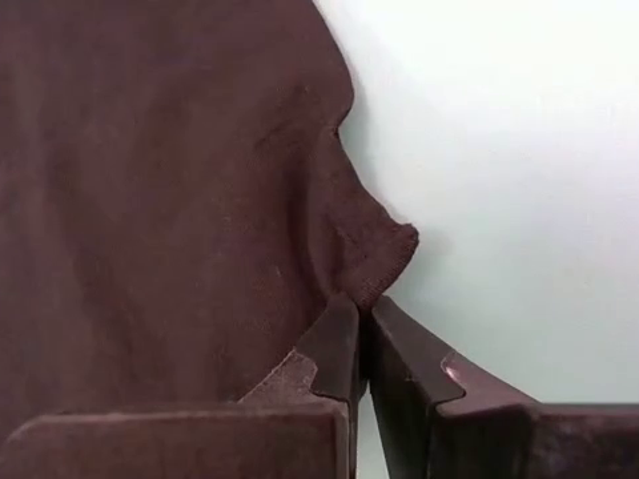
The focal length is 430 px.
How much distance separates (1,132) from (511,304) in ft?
0.69

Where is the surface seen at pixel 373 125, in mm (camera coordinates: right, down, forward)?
(19, -39, 149)

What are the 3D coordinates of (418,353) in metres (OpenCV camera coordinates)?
(0.017, 0.019, 0.073)

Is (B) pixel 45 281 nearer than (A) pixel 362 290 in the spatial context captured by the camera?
No

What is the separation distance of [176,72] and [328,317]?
120 millimetres

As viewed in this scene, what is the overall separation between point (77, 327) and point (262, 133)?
101 millimetres

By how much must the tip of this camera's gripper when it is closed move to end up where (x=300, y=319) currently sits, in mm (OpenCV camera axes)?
(-17, 6, 30)

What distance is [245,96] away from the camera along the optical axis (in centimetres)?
15.3

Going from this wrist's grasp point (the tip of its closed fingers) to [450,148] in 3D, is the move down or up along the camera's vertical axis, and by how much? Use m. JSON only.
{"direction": "up", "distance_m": 0.050}

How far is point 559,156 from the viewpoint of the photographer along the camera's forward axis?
0.13m

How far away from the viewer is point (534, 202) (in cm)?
13.2

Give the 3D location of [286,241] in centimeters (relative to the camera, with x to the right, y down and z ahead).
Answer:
(-1.1, 0.1, 14.5)

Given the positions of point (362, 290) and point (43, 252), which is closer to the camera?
point (362, 290)

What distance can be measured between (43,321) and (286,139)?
11.8cm

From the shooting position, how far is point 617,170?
12.7cm

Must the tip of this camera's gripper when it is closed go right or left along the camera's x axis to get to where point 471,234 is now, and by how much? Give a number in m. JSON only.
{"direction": "right", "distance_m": 0.037}

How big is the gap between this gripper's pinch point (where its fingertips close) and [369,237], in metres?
0.03

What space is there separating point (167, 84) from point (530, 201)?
0.443ft

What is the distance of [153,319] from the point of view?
156 mm

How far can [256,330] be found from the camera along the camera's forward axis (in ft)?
0.47

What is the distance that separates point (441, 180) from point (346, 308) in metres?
0.07

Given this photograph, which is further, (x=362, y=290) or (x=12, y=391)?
(x=12, y=391)

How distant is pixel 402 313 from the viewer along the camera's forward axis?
94mm

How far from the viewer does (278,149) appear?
148 millimetres

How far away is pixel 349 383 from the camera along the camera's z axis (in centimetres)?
6.4
